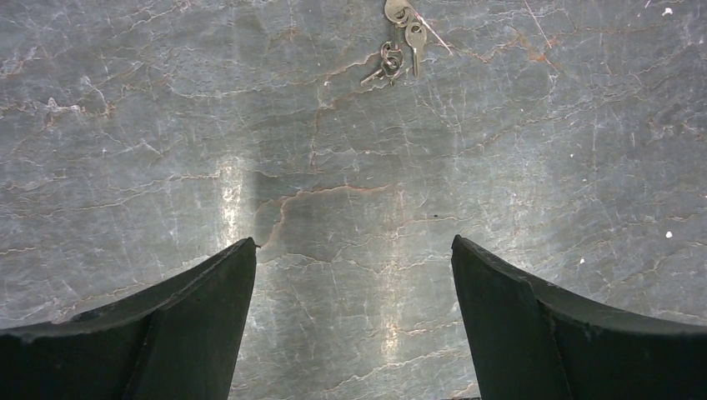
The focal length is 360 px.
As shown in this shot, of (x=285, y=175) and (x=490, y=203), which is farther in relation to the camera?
(x=490, y=203)

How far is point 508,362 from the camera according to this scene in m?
0.094

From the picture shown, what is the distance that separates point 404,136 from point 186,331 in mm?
223

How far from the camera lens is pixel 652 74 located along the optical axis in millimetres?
319

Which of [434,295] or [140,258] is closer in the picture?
[140,258]

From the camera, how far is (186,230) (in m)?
0.255

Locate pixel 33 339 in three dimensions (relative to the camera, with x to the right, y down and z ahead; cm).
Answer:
(-4.2, 1.8, 4.6)

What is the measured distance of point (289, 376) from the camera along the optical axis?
0.281 meters

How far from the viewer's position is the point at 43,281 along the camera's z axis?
24.1 cm

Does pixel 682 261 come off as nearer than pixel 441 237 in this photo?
No

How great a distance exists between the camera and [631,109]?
31.9 cm

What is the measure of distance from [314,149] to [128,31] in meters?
0.143

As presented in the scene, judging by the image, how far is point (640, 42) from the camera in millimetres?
313

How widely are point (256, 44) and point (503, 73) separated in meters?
0.193

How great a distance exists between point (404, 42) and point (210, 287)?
0.776ft

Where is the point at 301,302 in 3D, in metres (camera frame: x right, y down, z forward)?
(-0.045, 0.077, 0.277)

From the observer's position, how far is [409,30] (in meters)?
0.270
